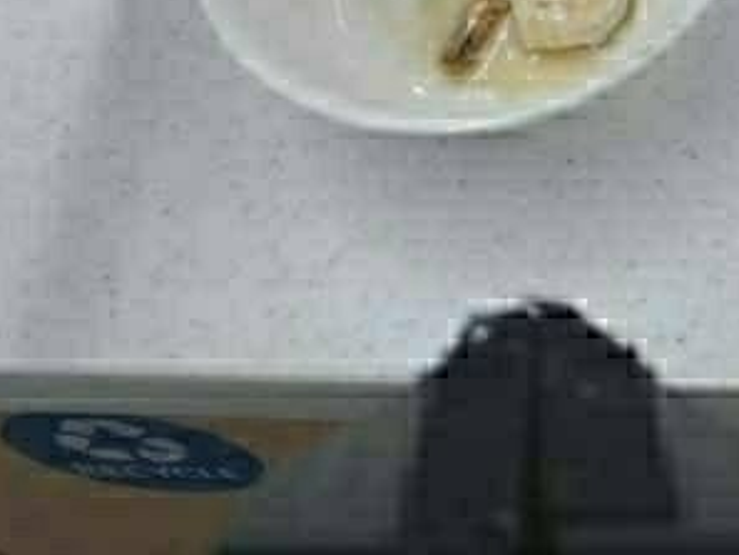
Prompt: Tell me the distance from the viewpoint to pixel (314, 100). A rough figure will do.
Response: 404 mm.

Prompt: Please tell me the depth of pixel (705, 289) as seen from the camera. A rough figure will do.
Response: 399 mm.

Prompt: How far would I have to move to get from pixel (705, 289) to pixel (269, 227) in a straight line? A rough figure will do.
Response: 120 mm.

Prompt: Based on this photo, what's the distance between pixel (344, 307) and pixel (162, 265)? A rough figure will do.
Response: 54 mm.

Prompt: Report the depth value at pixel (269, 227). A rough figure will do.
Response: 441 mm.

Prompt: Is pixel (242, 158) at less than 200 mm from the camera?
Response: No.

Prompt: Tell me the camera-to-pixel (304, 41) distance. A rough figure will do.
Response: 436 mm.

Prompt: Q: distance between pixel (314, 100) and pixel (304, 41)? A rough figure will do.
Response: 38 mm.

